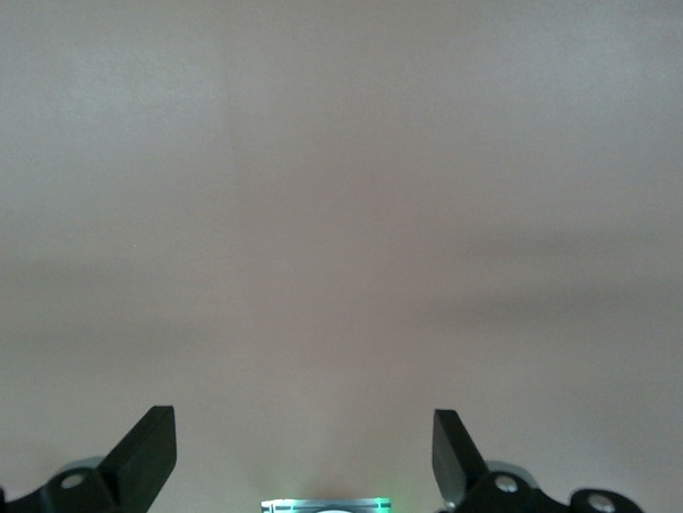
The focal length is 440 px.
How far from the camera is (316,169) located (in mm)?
534

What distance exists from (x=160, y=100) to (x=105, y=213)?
6.27 inches

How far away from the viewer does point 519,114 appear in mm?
516

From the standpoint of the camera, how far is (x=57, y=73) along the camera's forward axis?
509mm

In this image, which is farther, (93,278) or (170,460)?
(93,278)

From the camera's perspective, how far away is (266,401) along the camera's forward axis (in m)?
0.614

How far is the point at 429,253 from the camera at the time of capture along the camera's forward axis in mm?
558

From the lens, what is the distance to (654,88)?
19.95 inches

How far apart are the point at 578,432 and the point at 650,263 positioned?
25.6 cm

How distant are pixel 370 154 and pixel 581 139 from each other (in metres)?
0.251

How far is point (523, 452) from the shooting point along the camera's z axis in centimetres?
63.0

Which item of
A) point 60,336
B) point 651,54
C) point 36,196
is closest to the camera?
point 651,54

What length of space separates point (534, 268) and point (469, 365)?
0.155m

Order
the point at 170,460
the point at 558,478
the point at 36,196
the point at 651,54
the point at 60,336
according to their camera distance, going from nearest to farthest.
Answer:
the point at 170,460, the point at 651,54, the point at 36,196, the point at 60,336, the point at 558,478

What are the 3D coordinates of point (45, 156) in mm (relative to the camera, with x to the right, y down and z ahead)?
(-365, -123, 533)

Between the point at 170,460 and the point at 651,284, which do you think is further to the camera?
the point at 651,284

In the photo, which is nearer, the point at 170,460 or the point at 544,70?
the point at 170,460

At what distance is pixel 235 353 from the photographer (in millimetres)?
597

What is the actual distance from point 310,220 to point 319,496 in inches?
16.54

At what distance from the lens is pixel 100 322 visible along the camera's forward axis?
58.7cm

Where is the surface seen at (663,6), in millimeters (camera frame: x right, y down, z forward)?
(355, -276, 486)

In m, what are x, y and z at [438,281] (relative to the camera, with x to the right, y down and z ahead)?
(0.126, 0.032, 0.568)

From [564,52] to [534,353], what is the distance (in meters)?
0.376
